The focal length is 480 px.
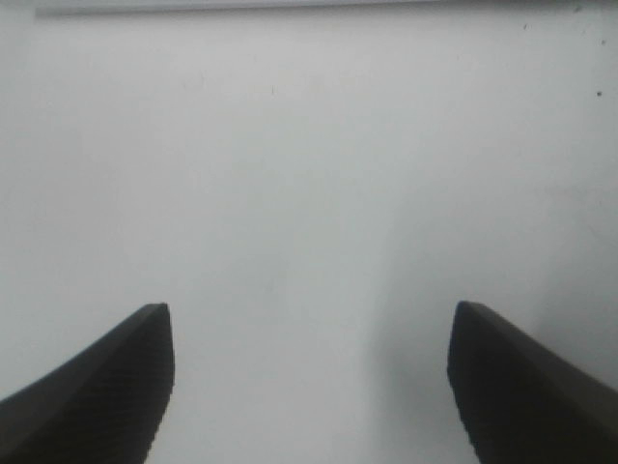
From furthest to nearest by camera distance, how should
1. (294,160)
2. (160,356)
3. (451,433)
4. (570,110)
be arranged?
(294,160) → (570,110) → (451,433) → (160,356)

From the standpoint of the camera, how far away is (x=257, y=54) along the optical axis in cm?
29.6

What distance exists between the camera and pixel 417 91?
252mm

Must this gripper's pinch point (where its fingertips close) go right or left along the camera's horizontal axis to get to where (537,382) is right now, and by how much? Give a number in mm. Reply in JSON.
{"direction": "right", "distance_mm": 38}

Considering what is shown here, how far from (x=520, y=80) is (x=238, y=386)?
20.1 centimetres

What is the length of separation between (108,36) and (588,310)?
33.6 centimetres

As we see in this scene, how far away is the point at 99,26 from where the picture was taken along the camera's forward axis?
0.349 metres

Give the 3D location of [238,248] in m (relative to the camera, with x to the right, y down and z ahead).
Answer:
(-0.037, 0.019, 0.258)

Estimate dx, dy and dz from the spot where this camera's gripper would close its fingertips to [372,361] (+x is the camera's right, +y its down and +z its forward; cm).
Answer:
(2.8, 3.5, 9.5)

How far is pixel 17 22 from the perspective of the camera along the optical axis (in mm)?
377

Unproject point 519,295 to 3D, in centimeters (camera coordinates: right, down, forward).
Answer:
(8.9, 3.5, 20.4)

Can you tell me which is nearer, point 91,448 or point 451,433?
point 91,448

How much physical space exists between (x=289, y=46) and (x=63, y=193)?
0.172 metres

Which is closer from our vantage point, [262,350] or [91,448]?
[91,448]

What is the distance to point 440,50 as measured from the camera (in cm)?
25.5

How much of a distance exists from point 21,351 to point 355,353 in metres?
0.202

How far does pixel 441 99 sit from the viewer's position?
24.6 centimetres

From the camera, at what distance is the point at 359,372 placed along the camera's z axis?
0.707 ft

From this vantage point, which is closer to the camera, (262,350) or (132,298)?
(262,350)

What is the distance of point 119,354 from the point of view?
9.1 centimetres

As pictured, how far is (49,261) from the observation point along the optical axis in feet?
0.983

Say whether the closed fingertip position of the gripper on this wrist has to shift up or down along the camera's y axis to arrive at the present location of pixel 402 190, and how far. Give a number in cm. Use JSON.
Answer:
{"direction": "up", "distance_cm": 4.2}

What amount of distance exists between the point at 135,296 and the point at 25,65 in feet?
0.699

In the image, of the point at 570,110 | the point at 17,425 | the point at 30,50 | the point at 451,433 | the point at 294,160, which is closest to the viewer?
the point at 17,425

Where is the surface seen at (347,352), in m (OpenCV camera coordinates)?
(0.018, 0.064, 0.220)

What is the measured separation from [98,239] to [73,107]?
10.3 cm

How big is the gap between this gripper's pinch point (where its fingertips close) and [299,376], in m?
0.113
